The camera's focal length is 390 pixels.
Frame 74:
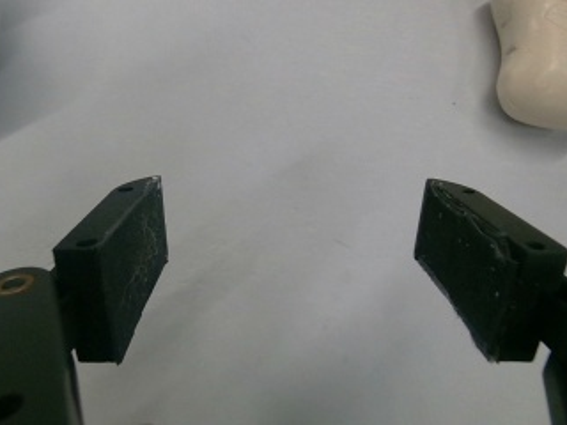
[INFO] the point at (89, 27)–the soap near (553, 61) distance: 21.4 cm
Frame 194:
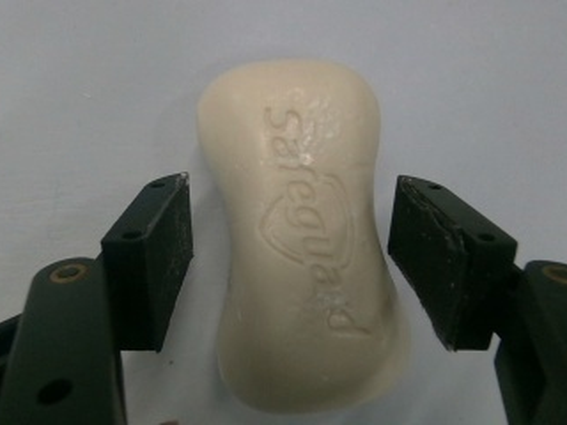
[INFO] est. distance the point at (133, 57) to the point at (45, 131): 3.6 cm
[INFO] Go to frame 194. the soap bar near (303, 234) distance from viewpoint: 9.4 cm
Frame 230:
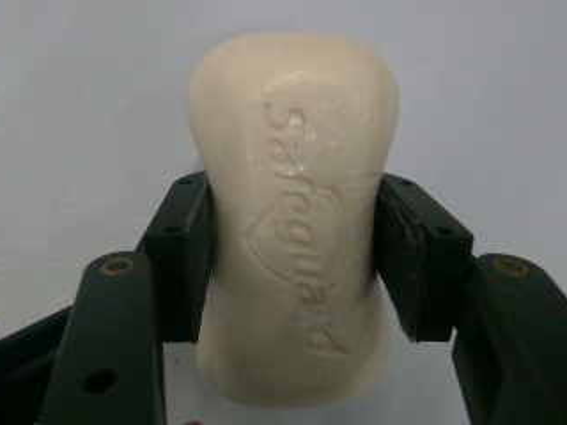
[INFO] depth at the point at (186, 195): 8.9 cm
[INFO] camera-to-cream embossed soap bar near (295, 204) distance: 8.5 cm
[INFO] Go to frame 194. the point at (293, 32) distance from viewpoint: 13.2 cm
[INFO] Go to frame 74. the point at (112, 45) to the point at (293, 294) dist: 14.2 cm
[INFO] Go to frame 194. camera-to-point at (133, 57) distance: 12.2 cm
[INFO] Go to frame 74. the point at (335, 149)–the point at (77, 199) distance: 11.3 cm
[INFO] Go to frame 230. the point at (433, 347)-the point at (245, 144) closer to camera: the point at (245, 144)
